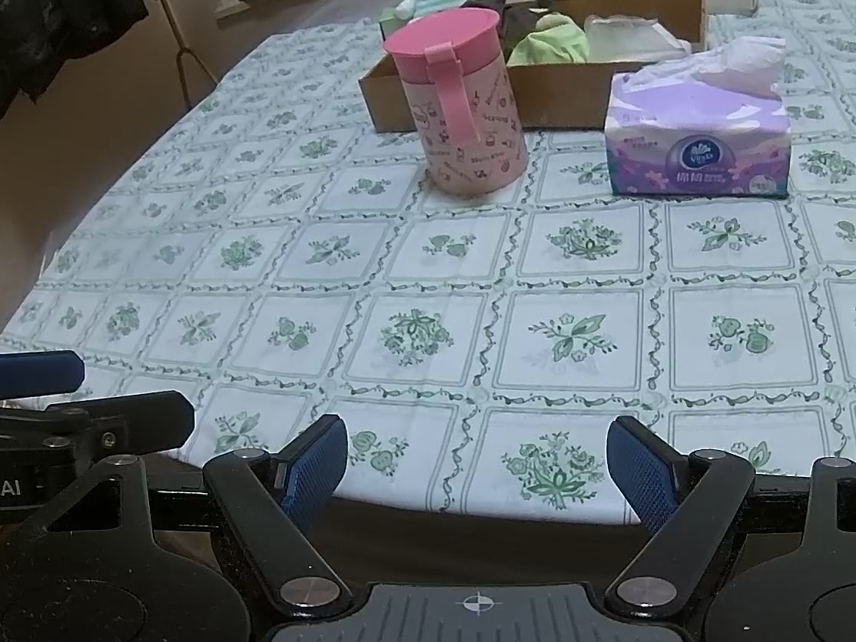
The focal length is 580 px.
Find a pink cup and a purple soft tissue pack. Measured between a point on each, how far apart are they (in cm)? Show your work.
Pink cup: at (450, 60), depth ≈ 38.8 cm
Purple soft tissue pack: at (681, 133), depth ≈ 37.0 cm
Offset in the image plane ≈ 16.9 cm
Depth offset = 38.8 − 37.0 = 1.8 cm
Distance = √(offset in the image plane² + depth offset²) = √(16.9² + 1.8²) = 17.0 cm
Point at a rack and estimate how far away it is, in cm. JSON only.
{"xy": [186, 50], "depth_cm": 161.1}
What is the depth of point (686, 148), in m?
0.376
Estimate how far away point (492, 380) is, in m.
0.332
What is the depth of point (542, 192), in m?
0.454
